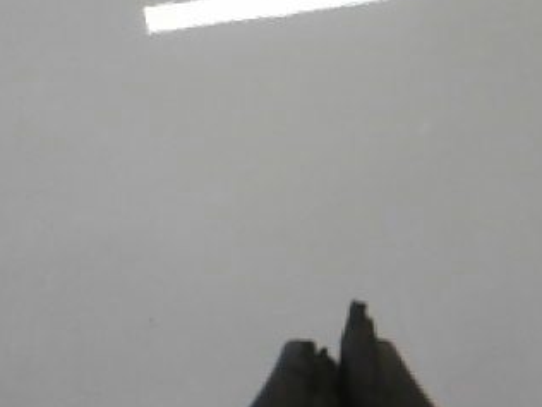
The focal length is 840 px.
Question: Depth of pixel <208, 316> from the viewer? Measure in m.
Answer: 0.351 m.

Question: Using depth, how far is pixel <462, 177> from pixel <83, 325>? Measure in m.
Answer: 0.171 m.

Question: Camera-to-pixel <108, 358> range? Measure in m.
Answer: 0.346 m.

Question: Camera distance of pixel <462, 177>? Measure in m.
Answer: 0.365 m.

Question: Work out how far pixel <148, 38> is from the camera's viewpoint. Measure in m.
Answer: 0.332 m.

Question: Work out how far pixel <148, 38> is from pixel <108, 358>. Measure in m.
Answer: 0.128 m.

Question: Tell me how far into the scene pixel <83, 325> sits, measured from the camera. Measure in m.
Answer: 0.342 m.

